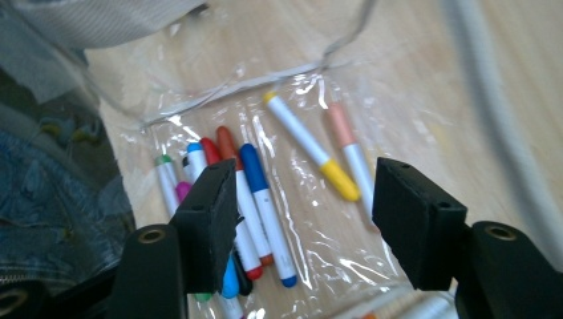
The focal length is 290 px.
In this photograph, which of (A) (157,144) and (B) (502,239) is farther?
(A) (157,144)

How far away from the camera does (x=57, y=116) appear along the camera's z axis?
0.327 m

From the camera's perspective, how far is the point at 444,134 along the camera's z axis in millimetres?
310

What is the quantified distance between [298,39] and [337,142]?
123 mm

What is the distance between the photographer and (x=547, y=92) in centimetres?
33.1

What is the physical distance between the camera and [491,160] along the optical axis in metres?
0.309

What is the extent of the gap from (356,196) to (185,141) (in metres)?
0.174

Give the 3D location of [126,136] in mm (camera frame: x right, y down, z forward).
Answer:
(-149, -22, 278)

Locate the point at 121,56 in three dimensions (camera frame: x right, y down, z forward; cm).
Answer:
(-16.3, -10.5, 29.4)

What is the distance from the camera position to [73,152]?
32.0cm

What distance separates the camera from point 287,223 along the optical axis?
277mm

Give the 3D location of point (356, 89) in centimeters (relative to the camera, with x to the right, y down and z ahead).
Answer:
(8.1, -7.5, 31.0)

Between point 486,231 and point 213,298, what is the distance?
9.54 inches

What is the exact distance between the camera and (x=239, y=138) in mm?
287

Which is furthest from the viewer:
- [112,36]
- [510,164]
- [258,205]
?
[510,164]

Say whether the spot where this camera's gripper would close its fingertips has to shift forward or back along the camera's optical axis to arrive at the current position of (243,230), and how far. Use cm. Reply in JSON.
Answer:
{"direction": "forward", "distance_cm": 14.2}

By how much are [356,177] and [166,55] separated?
0.756 feet

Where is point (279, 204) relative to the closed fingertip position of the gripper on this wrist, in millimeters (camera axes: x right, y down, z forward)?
(-10, 37, 167)

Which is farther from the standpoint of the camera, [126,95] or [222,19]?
[222,19]

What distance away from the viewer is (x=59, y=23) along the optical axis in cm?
11.8

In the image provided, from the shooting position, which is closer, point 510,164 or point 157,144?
point 157,144

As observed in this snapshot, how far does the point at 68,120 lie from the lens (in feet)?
1.074

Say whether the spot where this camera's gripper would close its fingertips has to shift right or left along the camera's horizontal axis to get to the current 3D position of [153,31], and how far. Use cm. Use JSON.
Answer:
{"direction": "left", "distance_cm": 7.4}

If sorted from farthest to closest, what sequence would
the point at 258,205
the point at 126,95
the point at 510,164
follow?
the point at 510,164 > the point at 126,95 > the point at 258,205

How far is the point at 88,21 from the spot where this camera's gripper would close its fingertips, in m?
0.113

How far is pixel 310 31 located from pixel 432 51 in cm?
14.2

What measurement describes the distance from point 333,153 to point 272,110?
0.076 metres
